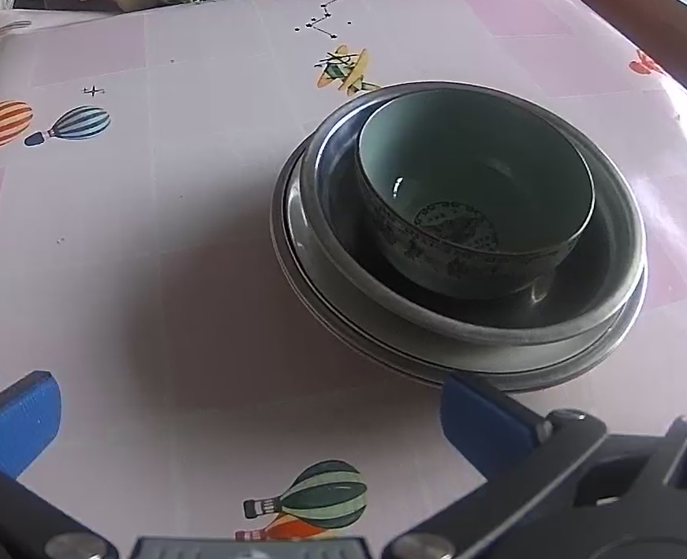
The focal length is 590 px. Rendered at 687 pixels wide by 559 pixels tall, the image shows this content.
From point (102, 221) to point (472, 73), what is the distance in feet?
1.009

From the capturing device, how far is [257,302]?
0.295 m

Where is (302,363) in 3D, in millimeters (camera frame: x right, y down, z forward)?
(-19, 40, 276)

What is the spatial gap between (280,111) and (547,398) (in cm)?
25.9

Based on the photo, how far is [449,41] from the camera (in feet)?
1.574

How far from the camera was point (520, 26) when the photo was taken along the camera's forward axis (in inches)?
20.18

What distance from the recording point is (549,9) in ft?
1.786

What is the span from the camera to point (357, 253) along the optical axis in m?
0.253

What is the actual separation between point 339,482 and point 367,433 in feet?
0.087

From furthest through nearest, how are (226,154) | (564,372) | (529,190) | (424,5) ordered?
1. (424,5)
2. (226,154)
3. (529,190)
4. (564,372)

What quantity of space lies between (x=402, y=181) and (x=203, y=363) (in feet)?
0.443

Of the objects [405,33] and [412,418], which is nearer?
[412,418]

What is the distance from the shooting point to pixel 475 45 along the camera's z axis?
479 mm

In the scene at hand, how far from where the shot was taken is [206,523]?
223 millimetres

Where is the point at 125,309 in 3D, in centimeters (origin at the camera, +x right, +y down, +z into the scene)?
(-11.0, 1.6, 28.5)

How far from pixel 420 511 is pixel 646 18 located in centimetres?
102.5

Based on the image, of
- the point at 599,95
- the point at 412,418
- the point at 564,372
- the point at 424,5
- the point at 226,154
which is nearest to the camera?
the point at 564,372

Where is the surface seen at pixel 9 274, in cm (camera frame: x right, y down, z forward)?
(-18.6, -0.1, 29.2)

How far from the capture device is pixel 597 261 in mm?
268

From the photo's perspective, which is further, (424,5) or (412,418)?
(424,5)

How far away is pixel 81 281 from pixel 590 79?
0.431 metres

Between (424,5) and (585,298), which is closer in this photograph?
(585,298)

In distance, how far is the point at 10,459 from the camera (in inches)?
4.05
